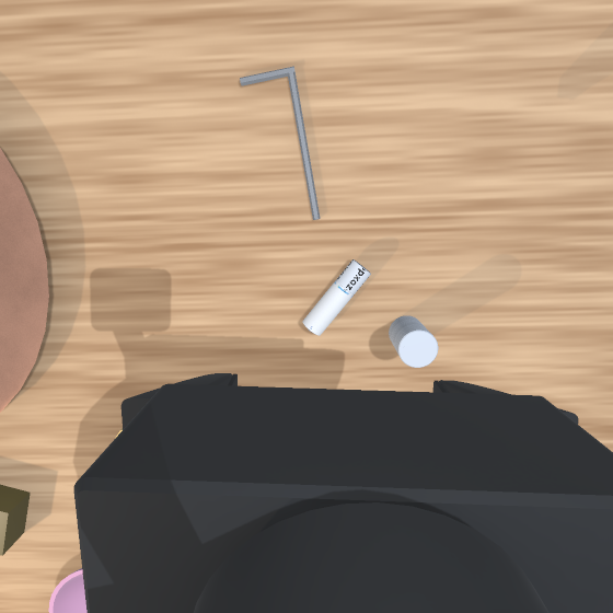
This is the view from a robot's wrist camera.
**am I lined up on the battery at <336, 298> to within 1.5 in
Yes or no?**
Yes.

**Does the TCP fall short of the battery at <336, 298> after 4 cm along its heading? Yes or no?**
Yes.

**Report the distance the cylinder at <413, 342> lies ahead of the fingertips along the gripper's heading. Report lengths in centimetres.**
6.7 cm.

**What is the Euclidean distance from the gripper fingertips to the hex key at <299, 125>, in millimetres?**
154 mm.

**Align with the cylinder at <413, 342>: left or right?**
Right.

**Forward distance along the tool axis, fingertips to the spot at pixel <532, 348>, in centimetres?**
10.0 cm.

